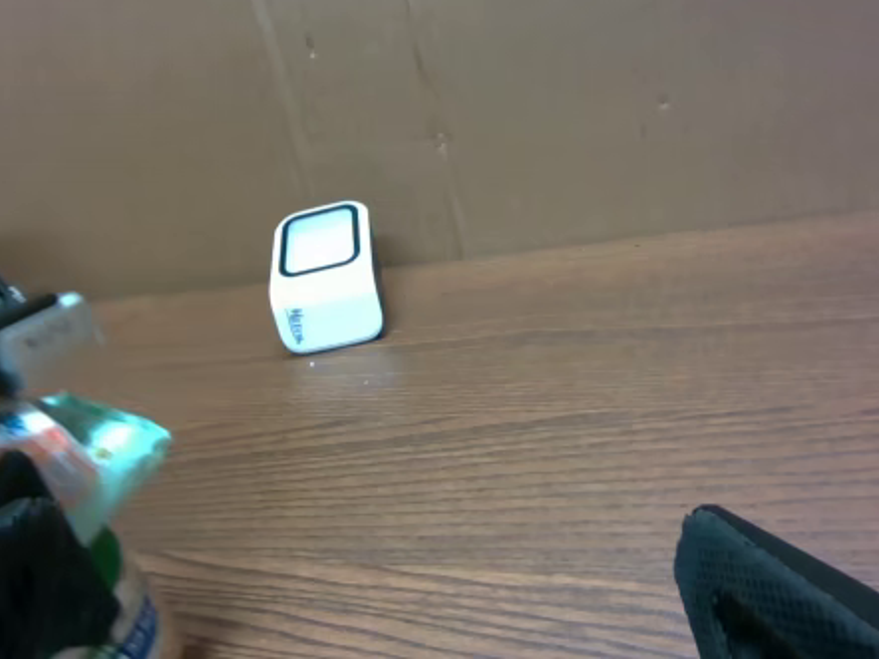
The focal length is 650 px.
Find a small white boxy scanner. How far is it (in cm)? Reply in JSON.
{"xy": [327, 291], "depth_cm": 53.0}
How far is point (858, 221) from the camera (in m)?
0.52
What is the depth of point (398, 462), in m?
0.40
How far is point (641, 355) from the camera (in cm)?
43.4
